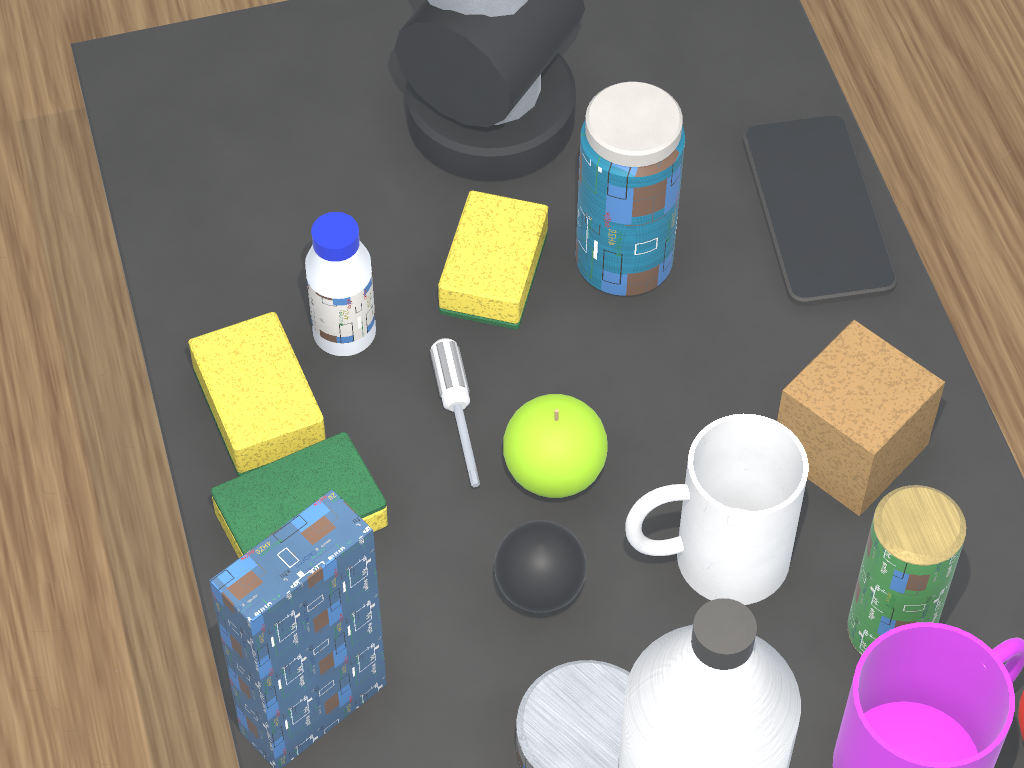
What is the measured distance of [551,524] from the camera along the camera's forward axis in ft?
4.804

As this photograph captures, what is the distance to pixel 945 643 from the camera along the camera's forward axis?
1382mm

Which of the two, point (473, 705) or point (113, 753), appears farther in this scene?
point (113, 753)

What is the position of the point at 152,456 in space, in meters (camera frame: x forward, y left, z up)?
(2.351, 0.353, -0.071)

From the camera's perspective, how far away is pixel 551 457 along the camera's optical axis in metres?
1.487

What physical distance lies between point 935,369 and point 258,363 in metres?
0.447

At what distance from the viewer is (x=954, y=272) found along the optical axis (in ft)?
8.142

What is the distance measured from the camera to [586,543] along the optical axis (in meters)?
1.515

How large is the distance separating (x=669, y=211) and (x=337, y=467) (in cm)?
27.4

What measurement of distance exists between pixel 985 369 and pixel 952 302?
87 mm

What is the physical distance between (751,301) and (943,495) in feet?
0.933

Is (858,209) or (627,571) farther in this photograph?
(858,209)

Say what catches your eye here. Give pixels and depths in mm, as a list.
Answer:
- ball [540,566]: 1444 mm

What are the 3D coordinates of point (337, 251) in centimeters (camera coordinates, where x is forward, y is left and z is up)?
(151.0, 11.0, 8.4)

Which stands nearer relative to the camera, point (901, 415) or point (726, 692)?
point (726, 692)

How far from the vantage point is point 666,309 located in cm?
161.7

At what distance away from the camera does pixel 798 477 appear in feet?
4.725

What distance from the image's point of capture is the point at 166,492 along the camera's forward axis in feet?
7.639
